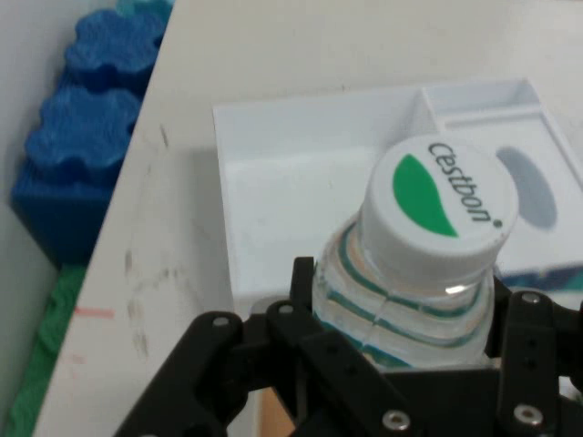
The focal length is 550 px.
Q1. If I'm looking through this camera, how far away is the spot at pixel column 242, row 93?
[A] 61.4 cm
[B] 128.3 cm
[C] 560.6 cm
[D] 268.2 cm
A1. [A]

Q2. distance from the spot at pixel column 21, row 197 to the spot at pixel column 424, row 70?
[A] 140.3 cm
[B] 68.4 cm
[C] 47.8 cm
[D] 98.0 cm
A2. [C]

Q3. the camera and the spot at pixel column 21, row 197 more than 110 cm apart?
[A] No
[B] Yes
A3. [A]

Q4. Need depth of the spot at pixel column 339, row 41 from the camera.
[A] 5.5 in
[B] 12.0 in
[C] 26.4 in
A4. [C]

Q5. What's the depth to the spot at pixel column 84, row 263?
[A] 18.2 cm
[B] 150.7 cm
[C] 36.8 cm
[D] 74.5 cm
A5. [D]

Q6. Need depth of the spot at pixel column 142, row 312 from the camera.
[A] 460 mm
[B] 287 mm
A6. [A]

